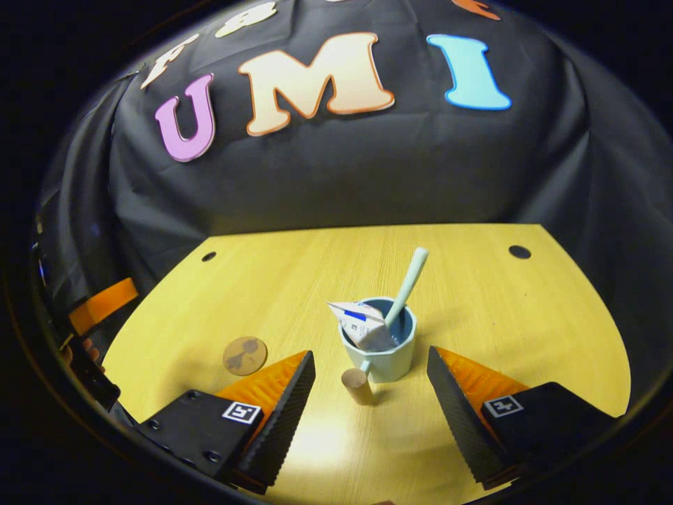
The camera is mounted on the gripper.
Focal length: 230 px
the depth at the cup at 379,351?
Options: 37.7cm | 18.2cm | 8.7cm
18.2cm
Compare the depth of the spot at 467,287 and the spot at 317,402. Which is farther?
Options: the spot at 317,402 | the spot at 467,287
the spot at 467,287
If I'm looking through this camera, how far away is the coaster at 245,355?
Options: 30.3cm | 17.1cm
30.3cm
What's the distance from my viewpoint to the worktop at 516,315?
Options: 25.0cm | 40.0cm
25.0cm
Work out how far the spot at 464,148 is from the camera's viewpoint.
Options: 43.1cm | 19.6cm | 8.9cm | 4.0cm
43.1cm
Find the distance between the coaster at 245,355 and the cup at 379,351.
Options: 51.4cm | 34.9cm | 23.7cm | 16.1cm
23.7cm
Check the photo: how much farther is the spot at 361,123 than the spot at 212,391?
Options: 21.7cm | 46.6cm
21.7cm
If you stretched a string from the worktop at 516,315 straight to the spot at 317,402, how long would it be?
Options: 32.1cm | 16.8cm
32.1cm
